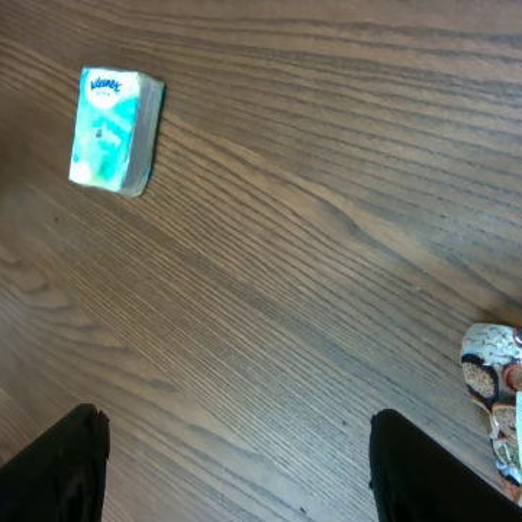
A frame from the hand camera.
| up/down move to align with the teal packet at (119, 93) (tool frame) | up: 4.4 centimeters |
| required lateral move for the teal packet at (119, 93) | left |
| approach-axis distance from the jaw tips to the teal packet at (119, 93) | 23.2 centimeters |
